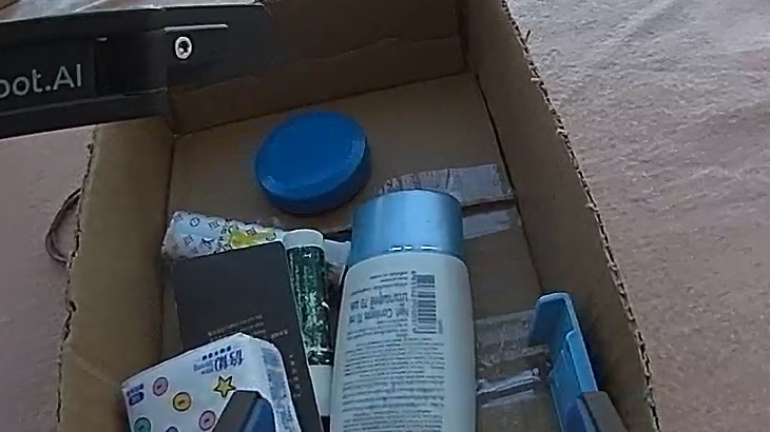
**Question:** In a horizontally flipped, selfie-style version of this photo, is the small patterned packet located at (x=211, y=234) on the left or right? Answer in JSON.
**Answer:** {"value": "right"}

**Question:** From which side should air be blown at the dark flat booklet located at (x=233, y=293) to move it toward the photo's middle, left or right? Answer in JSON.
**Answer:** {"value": "left"}

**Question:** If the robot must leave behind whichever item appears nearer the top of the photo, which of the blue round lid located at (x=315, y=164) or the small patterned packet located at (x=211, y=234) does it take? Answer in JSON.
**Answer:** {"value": "the small patterned packet"}

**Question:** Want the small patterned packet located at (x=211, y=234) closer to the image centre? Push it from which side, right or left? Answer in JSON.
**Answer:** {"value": "left"}

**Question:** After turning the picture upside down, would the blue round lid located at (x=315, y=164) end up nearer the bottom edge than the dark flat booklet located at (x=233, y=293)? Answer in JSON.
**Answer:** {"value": "yes"}

